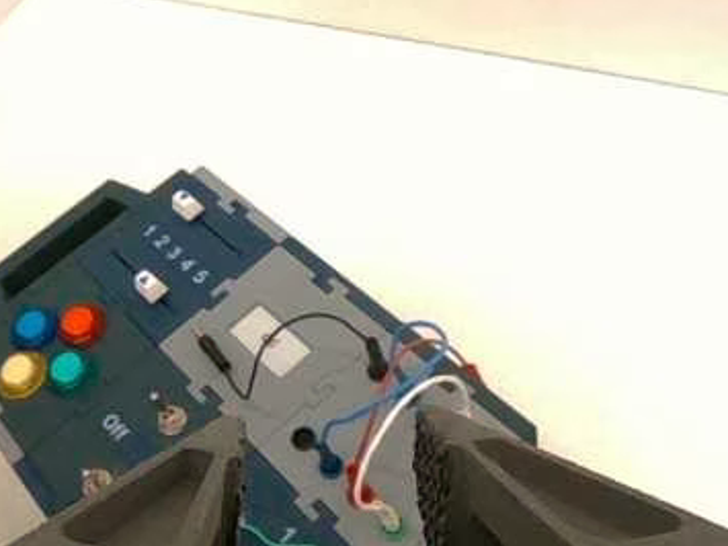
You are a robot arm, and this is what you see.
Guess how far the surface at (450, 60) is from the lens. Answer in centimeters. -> About 76.3 centimeters.
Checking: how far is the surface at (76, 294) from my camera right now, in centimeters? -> About 56.6 centimeters.
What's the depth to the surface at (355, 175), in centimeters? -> About 70.3 centimeters.
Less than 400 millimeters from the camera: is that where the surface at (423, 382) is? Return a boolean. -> False
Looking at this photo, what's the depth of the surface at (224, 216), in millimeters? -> About 585 millimeters.
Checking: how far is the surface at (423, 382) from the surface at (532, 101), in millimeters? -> About 323 millimeters.
